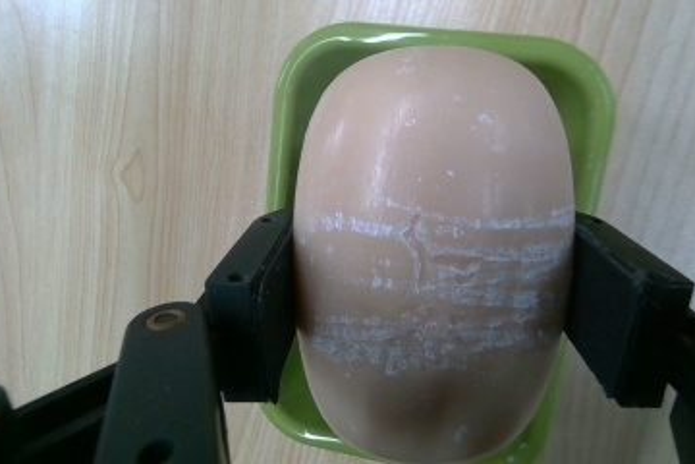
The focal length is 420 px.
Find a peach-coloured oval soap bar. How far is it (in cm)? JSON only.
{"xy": [435, 213], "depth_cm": 6.8}
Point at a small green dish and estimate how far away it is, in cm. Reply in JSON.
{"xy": [340, 43], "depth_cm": 11.7}
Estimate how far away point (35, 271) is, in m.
0.193
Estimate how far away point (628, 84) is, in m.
0.136
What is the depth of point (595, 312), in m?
0.076
